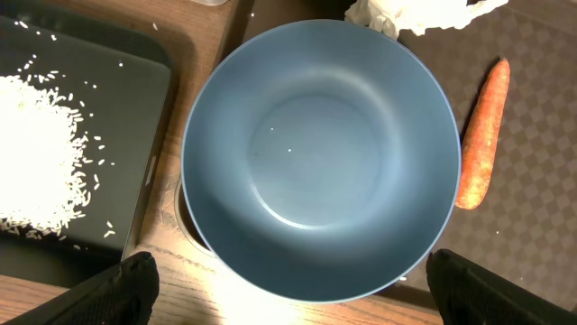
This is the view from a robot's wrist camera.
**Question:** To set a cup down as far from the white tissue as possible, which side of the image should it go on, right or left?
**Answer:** left

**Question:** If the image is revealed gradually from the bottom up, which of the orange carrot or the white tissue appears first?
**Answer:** the orange carrot

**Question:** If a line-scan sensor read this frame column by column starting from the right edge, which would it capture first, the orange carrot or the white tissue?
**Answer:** the orange carrot

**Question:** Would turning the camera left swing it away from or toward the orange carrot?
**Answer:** away from

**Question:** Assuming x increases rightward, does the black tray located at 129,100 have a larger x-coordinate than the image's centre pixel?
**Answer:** no

